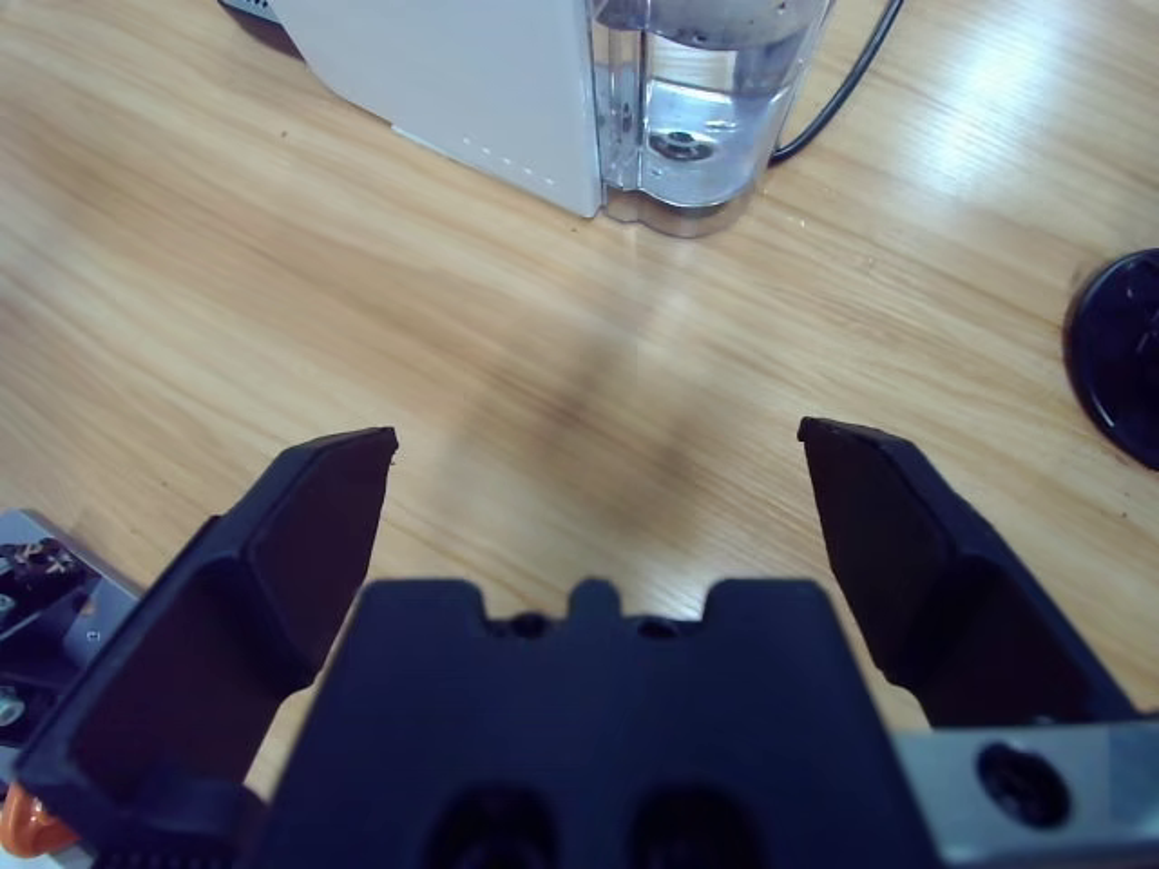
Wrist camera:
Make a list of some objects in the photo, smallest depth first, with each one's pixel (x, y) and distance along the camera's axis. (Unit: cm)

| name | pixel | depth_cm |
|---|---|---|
| white coffee machine | [663, 114] | 19.6 |
| black round object | [1112, 326] | 24.0 |

